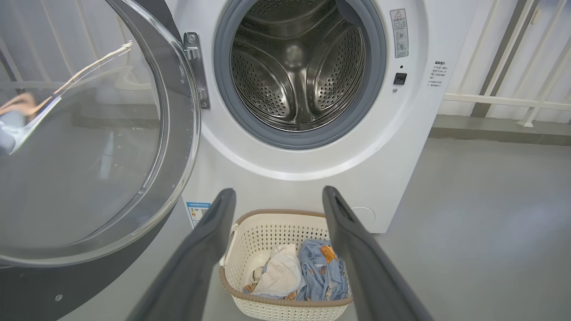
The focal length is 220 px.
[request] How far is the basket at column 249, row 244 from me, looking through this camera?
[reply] Roughly 22.2 inches.
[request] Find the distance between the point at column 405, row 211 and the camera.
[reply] Roughly 29.6 inches.
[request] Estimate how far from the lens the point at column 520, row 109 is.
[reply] Roughly 51.7 inches.
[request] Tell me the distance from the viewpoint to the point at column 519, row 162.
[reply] Roughly 41.4 inches.
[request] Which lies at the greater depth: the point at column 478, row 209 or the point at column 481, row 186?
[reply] The point at column 481, row 186.
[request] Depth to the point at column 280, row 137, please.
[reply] Roughly 19.5 inches.
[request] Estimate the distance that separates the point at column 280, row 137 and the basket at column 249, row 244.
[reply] Roughly 11.3 inches.
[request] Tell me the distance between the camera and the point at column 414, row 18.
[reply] Roughly 14.3 inches.
